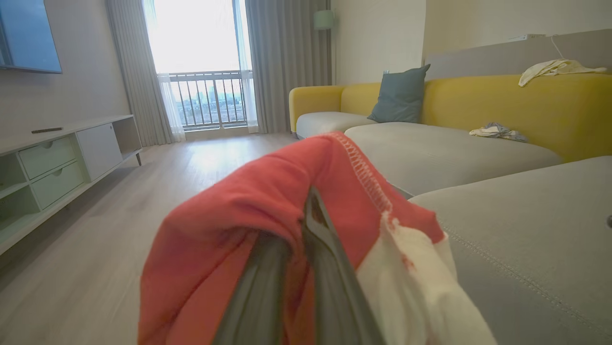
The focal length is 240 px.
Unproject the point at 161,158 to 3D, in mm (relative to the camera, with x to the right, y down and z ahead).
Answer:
(-1546, -80, 2524)

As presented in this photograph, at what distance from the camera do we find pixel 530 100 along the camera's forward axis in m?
1.116

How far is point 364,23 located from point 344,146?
11.234 feet

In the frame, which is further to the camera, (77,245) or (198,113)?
(198,113)

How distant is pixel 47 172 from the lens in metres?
1.077

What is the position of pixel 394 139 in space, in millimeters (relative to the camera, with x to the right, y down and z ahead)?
(509, -146, 1313)

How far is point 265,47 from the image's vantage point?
3438mm

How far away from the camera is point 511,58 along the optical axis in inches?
55.75

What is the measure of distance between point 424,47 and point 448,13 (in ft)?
1.290

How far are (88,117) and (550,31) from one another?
3.650 metres

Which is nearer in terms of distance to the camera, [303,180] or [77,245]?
[303,180]

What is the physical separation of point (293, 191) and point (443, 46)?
108.17 inches

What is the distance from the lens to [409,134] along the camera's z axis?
1.346 m

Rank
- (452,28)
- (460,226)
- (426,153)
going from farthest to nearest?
(452,28), (426,153), (460,226)

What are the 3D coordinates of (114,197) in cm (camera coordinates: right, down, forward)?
(-131.3, 21.8, 159.4)

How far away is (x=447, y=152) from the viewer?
101.1cm

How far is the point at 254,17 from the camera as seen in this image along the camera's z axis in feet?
10.786

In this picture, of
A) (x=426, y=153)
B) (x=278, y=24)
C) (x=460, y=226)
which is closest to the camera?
(x=460, y=226)

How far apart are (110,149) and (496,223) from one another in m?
2.191

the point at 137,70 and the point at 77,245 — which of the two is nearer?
the point at 77,245

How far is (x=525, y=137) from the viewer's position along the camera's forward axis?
1130 millimetres

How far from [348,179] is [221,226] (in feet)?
0.181

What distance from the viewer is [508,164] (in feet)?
2.902
